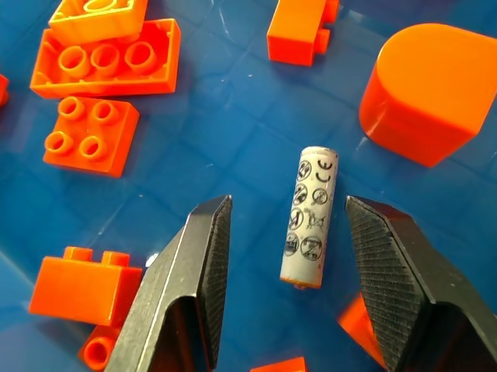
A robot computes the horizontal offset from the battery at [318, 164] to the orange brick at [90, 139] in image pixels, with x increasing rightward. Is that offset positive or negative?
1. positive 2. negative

2.

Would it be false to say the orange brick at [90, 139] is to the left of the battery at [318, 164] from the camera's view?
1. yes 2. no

2.

